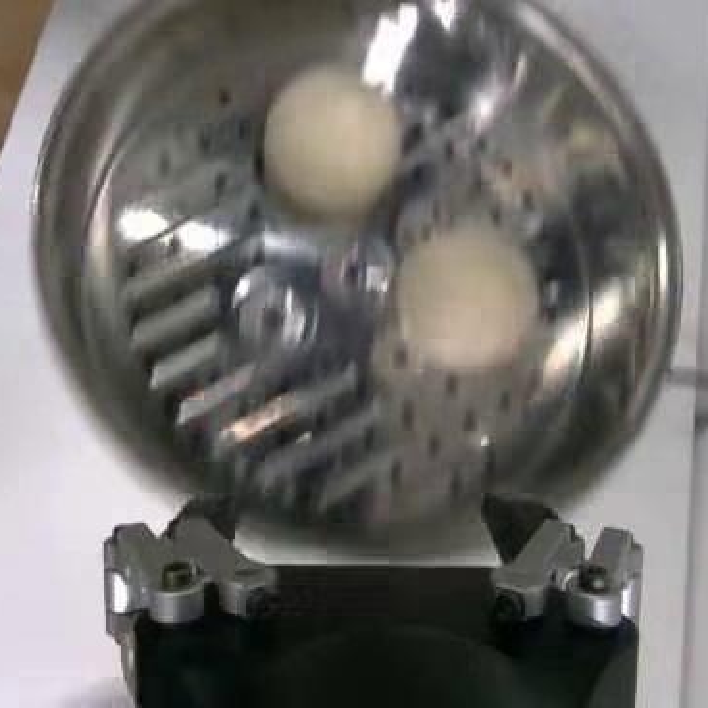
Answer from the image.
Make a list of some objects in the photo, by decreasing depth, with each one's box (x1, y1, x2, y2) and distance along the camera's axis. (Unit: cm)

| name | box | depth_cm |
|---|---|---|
| silver metal steamer pot | [33, 0, 681, 537] | 33.7 |
| white round bun | [264, 65, 402, 221] | 33.0 |
| white round bun | [396, 225, 539, 373] | 32.2 |

